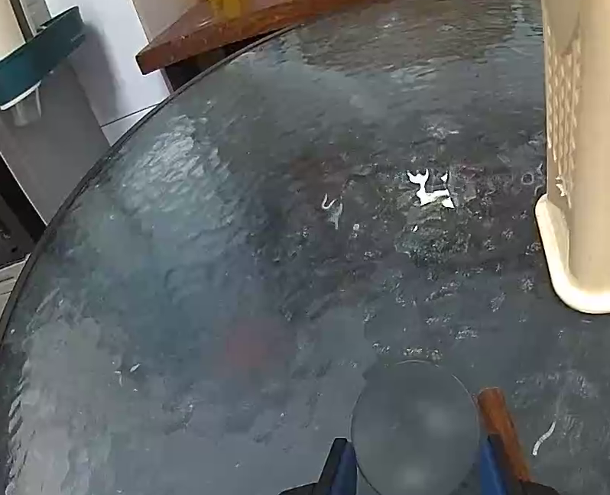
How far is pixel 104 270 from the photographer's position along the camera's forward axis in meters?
0.245

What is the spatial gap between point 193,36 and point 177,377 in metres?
0.599

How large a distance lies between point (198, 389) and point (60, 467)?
7.4cm

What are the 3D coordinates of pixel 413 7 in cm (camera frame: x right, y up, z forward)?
(9.6, 25.2, 43.2)

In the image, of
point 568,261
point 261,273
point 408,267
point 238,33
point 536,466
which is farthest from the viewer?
point 238,33

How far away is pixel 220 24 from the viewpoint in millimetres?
621

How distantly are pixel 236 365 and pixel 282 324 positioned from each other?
0.023 m

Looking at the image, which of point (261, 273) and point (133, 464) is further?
point (261, 273)

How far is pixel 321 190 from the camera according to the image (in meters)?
0.229

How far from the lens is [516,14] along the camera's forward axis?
366 mm

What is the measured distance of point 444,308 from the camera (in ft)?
0.512

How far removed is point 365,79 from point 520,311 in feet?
0.732

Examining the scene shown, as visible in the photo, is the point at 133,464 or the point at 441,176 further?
the point at 441,176

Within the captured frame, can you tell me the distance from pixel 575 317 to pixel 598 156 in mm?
63

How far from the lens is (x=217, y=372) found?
0.169 metres

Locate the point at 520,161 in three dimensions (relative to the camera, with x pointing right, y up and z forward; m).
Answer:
(0.099, 0.044, 0.203)

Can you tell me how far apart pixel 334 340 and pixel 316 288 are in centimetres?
2.7

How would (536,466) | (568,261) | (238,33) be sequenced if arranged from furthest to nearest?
(238,33) > (568,261) > (536,466)

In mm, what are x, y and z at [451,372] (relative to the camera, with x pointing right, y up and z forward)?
(45, -39, 137)

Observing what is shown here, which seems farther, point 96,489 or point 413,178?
point 413,178

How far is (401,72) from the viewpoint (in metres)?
0.310

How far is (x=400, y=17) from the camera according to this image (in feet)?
1.347

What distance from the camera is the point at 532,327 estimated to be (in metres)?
0.139
